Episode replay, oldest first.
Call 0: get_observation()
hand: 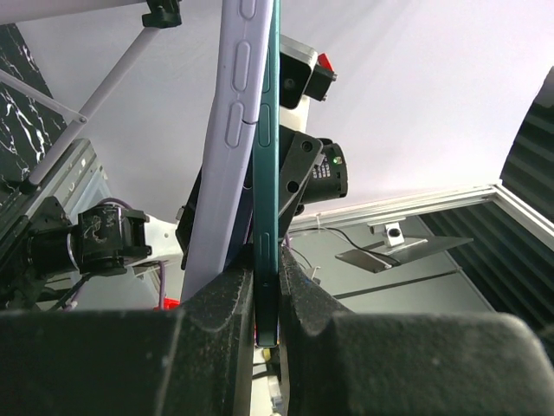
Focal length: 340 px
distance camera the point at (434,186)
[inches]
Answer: 33.1
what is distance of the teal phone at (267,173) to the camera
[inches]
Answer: 4.1
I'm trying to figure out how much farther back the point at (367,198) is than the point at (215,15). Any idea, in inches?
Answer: 11.1
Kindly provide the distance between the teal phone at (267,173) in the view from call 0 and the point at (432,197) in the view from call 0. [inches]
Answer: 33.1
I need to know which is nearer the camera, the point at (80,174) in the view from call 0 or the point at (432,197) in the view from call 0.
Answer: point at (80,174) in the view from call 0
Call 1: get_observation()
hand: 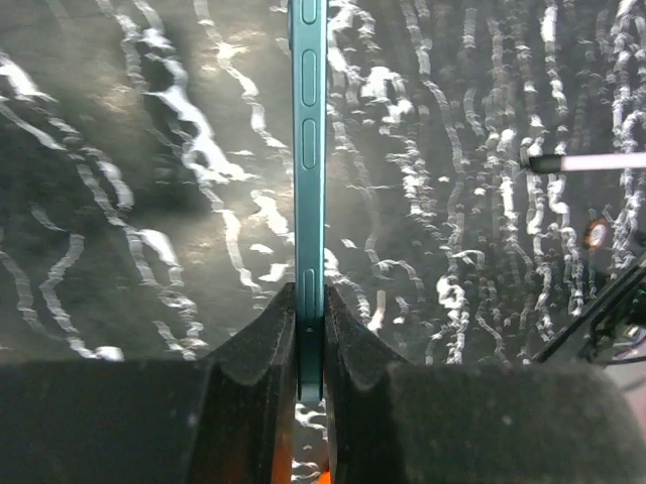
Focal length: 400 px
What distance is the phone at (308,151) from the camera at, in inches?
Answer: 3.8
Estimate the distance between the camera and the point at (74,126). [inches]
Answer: 7.6
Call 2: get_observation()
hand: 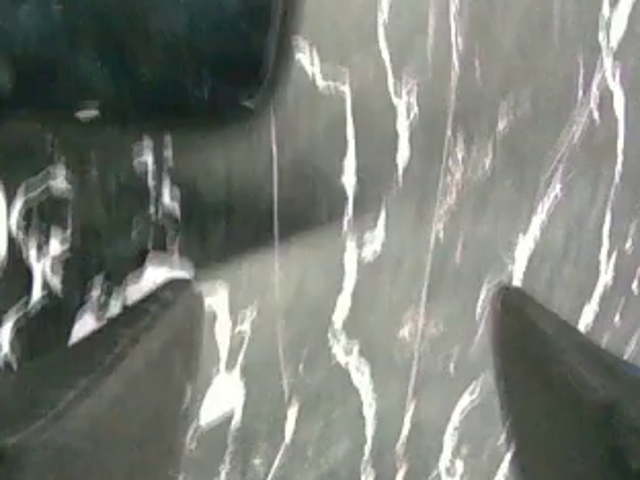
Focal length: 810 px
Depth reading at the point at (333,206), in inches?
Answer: 6.4
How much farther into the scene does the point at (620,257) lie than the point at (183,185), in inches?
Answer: 2.6
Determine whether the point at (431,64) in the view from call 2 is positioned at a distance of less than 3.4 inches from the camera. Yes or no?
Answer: No.
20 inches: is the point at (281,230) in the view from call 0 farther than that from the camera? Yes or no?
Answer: No.
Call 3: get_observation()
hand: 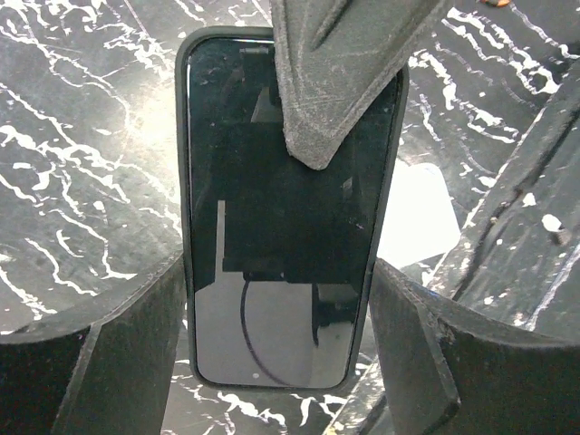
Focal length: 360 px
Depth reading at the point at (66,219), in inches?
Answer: 11.0
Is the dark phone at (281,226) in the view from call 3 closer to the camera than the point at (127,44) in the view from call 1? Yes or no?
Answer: Yes.
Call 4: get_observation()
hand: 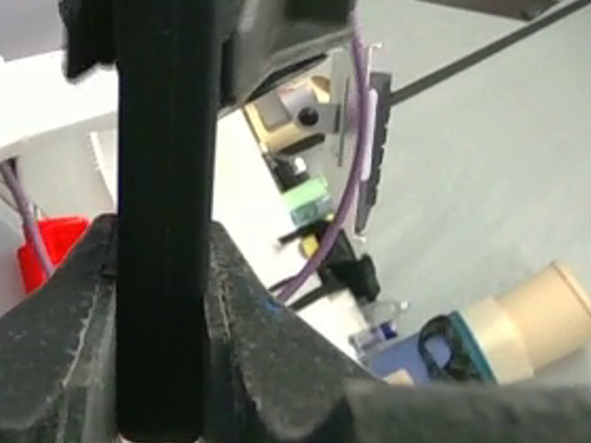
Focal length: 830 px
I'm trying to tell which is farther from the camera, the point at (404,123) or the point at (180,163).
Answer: point at (404,123)
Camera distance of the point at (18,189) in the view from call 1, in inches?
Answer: 7.4
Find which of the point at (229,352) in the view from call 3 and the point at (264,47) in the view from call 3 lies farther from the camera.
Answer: point at (229,352) in the view from call 3
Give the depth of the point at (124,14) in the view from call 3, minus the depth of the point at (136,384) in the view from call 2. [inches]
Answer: 6.6
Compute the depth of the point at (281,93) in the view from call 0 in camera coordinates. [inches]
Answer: 10.0
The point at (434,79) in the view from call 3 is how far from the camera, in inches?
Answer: 12.1
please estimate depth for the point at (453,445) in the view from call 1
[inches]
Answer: 1.2
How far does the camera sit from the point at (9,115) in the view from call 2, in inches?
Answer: 5.0
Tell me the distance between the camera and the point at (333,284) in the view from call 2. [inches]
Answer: 6.7
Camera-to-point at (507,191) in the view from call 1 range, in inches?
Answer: 14.7
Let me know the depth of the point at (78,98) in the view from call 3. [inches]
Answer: 11.2
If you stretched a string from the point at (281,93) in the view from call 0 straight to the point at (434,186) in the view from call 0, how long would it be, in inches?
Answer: 28.0
